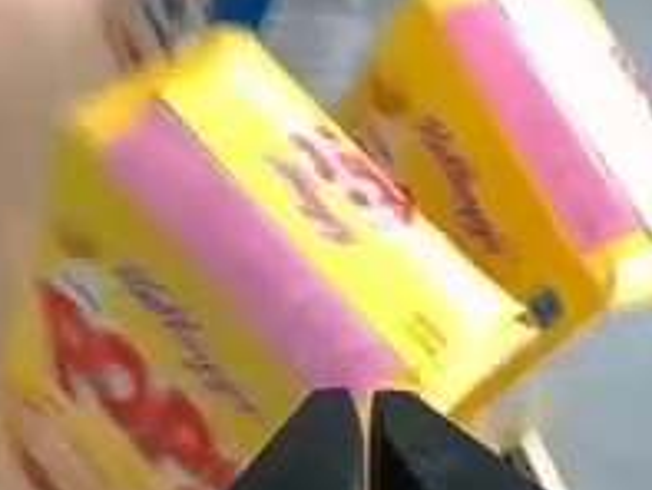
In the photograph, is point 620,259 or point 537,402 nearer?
point 620,259

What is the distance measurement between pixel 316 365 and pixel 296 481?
0.250ft

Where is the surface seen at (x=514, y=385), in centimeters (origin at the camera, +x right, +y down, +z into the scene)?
(3.6, 2.7, 20.9)

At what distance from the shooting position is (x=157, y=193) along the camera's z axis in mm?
162

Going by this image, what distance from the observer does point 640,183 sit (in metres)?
0.19

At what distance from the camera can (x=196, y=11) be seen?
11.20 inches

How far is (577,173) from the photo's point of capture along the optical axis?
19.2 centimetres

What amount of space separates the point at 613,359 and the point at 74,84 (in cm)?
18.7

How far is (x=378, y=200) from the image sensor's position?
0.17 metres

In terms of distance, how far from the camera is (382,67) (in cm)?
22.4

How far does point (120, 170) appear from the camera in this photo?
0.16m

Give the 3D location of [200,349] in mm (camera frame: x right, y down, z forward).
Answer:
(-20, 17, 171)

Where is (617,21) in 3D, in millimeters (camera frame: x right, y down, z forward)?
(516, -397, 1937)

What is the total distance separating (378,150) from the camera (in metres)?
0.23

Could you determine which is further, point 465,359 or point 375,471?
point 465,359

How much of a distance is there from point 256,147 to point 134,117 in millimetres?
19

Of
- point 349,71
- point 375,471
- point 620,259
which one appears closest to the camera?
point 375,471

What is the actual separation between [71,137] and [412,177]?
0.267ft

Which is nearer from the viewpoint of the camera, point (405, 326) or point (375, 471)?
point (375, 471)

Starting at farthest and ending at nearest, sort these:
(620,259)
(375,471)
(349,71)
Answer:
(349,71), (620,259), (375,471)

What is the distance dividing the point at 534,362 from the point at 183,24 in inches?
5.73

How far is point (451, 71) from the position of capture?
0.673 ft

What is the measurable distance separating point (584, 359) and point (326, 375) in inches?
2.83
